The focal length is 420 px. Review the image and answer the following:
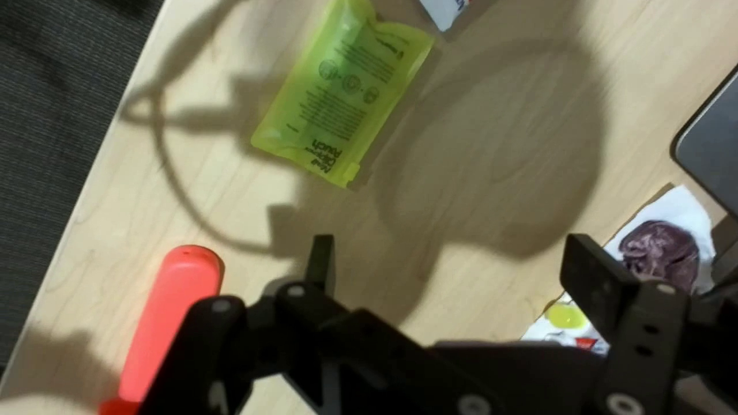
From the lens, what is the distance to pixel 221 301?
10.6cm

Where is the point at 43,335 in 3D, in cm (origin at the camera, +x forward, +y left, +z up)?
(24.9, 19.3, -7.5)

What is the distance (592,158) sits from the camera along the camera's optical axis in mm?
317

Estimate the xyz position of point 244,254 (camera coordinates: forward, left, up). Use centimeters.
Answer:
(26.5, 7.9, -2.9)

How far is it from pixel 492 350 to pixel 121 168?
209 millimetres

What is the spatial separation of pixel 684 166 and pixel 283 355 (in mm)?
345

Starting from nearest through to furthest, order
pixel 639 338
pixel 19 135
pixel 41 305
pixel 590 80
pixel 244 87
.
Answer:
pixel 639 338, pixel 244 87, pixel 41 305, pixel 590 80, pixel 19 135

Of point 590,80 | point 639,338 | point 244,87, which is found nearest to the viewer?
point 639,338

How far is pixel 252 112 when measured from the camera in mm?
227

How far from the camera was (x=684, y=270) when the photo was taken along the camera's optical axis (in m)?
0.357

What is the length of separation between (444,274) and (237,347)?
0.789 feet

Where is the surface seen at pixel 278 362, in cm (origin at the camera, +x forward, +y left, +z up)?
(11.6, 2.5, -4.2)

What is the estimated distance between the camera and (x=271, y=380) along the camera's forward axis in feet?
1.058

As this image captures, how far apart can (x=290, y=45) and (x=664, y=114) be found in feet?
0.904

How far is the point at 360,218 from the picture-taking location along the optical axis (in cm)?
27.8

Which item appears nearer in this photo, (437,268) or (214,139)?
(214,139)

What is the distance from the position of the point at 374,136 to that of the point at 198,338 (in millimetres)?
169

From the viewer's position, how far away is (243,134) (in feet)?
0.757

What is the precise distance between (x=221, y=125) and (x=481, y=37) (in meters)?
0.156

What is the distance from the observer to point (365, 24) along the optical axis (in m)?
0.211

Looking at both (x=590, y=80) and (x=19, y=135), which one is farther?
(x=19, y=135)

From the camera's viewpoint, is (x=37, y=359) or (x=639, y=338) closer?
(x=639, y=338)

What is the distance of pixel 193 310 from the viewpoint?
4.12 inches
